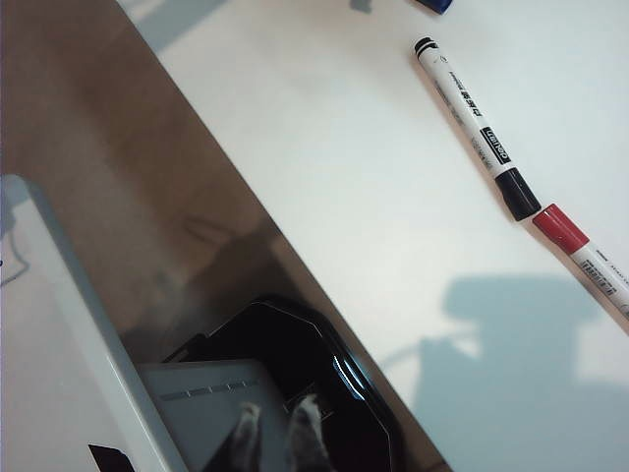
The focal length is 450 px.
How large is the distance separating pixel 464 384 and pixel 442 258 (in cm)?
8.3

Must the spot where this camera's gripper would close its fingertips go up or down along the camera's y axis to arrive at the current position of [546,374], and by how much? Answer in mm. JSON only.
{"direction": "down", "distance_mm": 49}

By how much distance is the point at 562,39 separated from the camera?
11.96 inches

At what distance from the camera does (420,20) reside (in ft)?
1.102

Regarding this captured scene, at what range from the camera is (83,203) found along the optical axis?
1.450 meters

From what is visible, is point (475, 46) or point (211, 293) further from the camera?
point (211, 293)

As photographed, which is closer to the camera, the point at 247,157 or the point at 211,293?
the point at 247,157

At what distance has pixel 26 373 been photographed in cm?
40.8

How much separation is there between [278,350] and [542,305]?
80.0 cm

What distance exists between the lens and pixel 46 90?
5.159 ft

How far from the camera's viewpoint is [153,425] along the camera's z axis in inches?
14.77

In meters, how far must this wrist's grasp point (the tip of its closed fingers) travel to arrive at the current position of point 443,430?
0.230

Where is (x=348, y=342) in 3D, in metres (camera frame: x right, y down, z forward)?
(0.068, 0.259, 1.074)

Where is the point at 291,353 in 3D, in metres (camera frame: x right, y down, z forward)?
(-0.065, 0.268, 1.008)

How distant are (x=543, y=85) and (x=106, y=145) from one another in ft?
4.731

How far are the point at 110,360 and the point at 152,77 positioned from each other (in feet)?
4.198

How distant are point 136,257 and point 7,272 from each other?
963 mm

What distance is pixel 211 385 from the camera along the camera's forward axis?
715 millimetres

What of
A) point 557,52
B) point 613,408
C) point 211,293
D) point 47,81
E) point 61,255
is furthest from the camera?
point 47,81

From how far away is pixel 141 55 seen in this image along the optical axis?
1.469m

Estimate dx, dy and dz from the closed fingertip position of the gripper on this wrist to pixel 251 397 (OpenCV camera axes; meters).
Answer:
(-0.118, 0.262, 0.727)

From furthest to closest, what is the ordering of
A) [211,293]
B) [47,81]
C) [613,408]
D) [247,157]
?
1. [47,81]
2. [211,293]
3. [247,157]
4. [613,408]

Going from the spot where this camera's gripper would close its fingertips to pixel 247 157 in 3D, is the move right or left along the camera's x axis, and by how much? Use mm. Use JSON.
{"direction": "left", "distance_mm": 50}

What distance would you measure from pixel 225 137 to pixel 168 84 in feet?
3.906

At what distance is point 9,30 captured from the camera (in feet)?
5.512

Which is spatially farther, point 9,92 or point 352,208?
point 9,92

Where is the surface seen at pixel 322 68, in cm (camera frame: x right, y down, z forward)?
(0.2, -13.1, 35.3)
